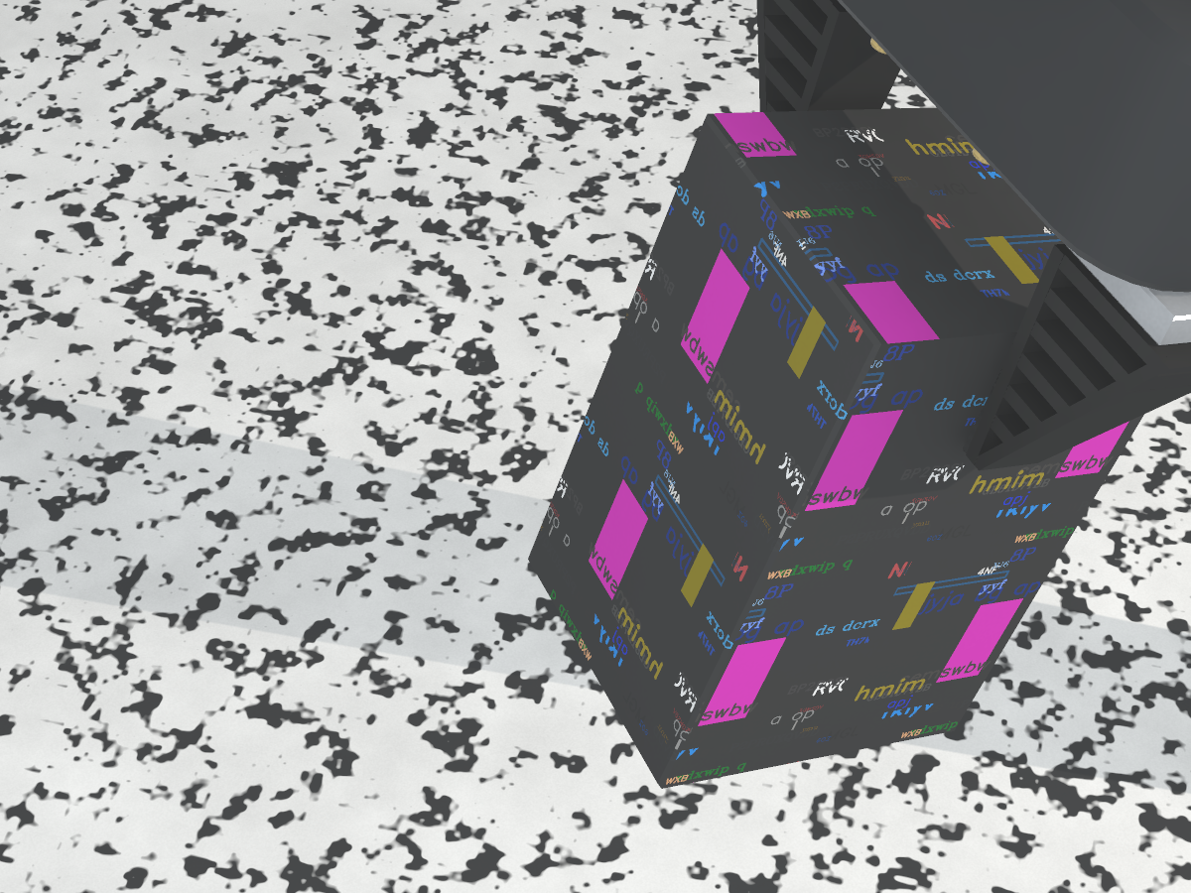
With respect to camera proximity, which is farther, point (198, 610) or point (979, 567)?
point (198, 610)

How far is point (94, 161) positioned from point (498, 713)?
0.388 m

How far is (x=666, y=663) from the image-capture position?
1.538ft

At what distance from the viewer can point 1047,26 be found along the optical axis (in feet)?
1.269

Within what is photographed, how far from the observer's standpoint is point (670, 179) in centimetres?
111.0

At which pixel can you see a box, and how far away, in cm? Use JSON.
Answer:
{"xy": [811, 449], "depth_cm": 42.1}

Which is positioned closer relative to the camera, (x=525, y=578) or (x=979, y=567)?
(x=979, y=567)

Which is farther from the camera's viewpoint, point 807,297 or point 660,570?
point 660,570

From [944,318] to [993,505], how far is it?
55 mm

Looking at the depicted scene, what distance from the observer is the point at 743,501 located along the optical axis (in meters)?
0.441

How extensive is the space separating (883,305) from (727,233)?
0.039 m

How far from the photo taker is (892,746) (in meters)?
0.861

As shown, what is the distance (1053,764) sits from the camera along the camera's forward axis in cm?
85.6

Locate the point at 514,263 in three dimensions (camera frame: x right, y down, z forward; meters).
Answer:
(-0.036, -0.081, 1.062)

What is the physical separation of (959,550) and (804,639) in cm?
3.4

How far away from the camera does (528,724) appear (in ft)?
2.844

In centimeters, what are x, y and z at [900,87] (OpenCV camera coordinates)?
(14.8, -17.4, 116.7)

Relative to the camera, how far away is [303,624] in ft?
2.958
